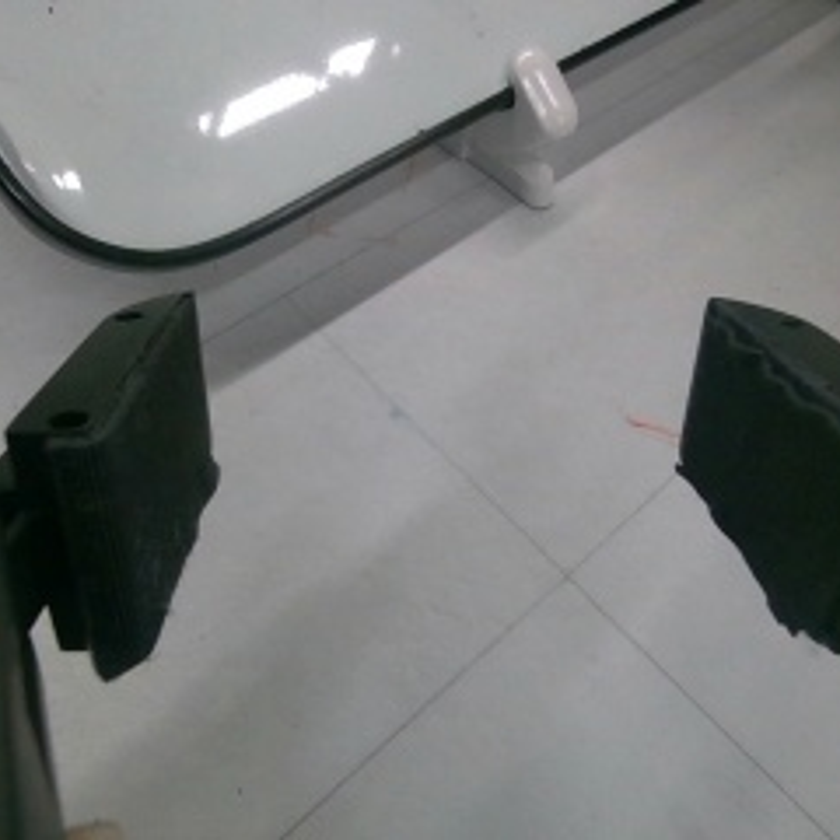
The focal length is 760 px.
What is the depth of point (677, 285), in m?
0.196
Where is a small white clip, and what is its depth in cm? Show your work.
Location: (502, 145)
Edge pixels: (495, 178), (562, 79)
Size in the image = √((562 - 495)² + (178 - 79)²) = 120 px
Physical size ≈ 3.2 cm
Distance = focal length · physical size / size in the image = 760 · 3.2 / 120 = 20.3 cm
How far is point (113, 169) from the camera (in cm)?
14.2
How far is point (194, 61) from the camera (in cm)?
14.9
